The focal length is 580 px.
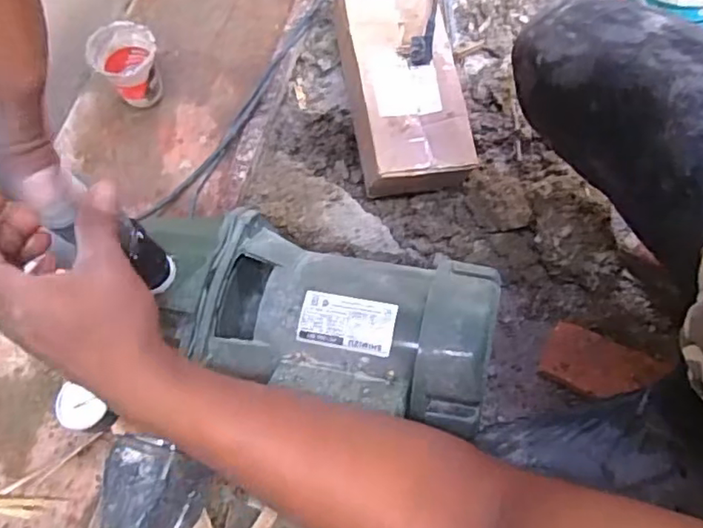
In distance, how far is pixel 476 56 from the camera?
1.01 meters

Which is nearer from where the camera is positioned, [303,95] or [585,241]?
[585,241]

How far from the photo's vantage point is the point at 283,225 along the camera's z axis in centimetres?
82.6

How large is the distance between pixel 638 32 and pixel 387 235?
39.5 centimetres

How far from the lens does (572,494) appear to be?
310mm

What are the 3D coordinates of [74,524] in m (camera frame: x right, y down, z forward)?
(-0.331, 0.311, 0.705)

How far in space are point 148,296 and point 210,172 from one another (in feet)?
1.72

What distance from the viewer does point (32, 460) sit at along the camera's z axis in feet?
2.40

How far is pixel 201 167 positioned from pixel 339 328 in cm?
47.2

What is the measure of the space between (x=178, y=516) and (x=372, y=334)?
0.784 feet

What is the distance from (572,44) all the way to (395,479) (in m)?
0.46

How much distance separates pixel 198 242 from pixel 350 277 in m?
0.14

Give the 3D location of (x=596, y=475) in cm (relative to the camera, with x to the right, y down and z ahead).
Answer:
(17.2, 14.9, 40.3)

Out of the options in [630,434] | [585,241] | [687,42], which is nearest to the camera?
[630,434]

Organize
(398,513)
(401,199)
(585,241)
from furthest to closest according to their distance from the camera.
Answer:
(401,199) > (585,241) > (398,513)

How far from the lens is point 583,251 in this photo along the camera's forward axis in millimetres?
778

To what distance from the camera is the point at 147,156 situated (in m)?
0.86

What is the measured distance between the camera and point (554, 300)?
2.747 feet

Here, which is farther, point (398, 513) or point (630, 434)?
point (630, 434)

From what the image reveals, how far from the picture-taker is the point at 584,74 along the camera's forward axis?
1.895 feet

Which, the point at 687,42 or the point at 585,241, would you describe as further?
the point at 585,241

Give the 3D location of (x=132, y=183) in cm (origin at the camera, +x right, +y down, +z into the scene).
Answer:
(-31.3, -11.5, 84.3)

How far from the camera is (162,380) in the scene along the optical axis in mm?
340
